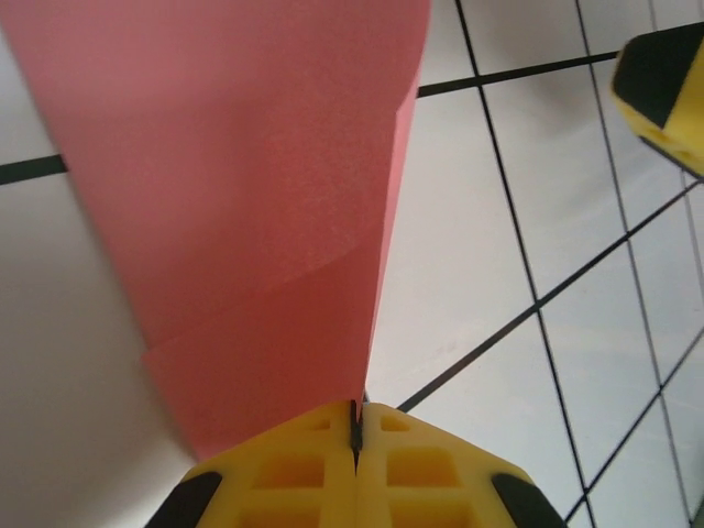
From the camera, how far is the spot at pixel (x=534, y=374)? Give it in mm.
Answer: 191 millimeters.
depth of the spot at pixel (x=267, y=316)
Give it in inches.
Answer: 4.6 inches.
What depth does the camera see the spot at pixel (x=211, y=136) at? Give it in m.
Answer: 0.110 meters.
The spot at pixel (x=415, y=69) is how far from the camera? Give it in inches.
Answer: 6.0 inches.
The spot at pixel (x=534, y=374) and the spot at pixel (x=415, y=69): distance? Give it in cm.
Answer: 13.6 centimeters.
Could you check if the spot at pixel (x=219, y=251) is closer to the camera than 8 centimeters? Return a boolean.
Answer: False
